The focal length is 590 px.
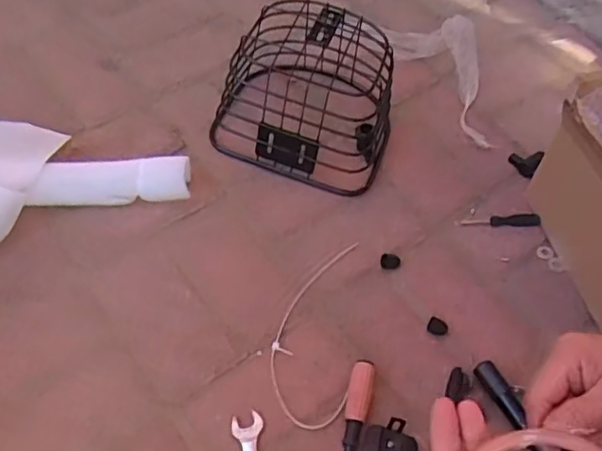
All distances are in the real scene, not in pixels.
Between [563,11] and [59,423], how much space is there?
954 mm

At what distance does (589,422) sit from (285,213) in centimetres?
47.2

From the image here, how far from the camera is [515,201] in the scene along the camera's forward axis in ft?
2.69

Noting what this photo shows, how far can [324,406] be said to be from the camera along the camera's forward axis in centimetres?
64.9

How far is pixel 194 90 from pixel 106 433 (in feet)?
1.67

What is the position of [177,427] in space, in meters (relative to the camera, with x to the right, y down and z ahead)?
(-0.130, 0.212, 0.625)

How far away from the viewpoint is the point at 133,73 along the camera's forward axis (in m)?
0.88

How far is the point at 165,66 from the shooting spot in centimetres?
90.2

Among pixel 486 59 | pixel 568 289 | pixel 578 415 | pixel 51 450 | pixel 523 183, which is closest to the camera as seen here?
pixel 578 415

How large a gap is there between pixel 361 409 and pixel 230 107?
0.41 meters

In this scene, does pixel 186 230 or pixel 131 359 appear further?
pixel 186 230

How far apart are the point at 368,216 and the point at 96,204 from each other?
35.1 centimetres

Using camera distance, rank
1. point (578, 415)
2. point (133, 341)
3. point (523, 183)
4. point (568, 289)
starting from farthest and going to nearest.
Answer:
point (523, 183), point (568, 289), point (133, 341), point (578, 415)

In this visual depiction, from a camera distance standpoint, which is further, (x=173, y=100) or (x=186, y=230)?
(x=173, y=100)

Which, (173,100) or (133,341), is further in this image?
(173,100)

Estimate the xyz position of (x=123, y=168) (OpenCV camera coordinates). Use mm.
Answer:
(-221, -70, 740)

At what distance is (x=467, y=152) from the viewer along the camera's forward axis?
0.84 m

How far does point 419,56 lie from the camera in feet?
3.06

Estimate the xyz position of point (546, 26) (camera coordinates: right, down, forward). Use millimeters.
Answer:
(401, -326, 973)

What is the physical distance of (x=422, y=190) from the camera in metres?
0.81

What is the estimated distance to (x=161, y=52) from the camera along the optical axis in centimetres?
92.0

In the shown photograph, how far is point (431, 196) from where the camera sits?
31.78 inches

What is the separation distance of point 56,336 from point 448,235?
493 mm
